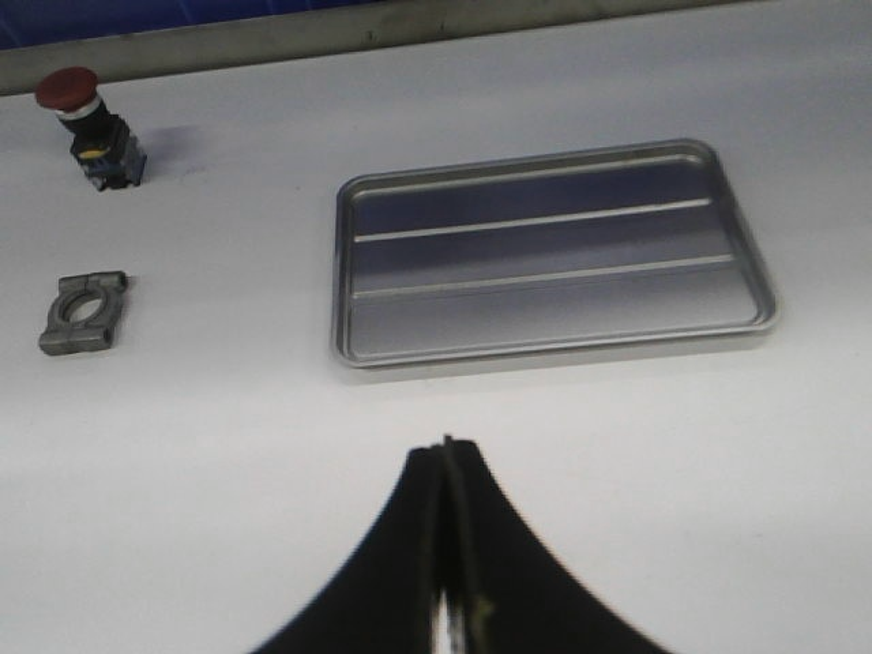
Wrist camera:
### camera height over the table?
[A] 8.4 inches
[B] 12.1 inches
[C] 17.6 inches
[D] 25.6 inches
B

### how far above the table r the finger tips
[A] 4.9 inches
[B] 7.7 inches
B

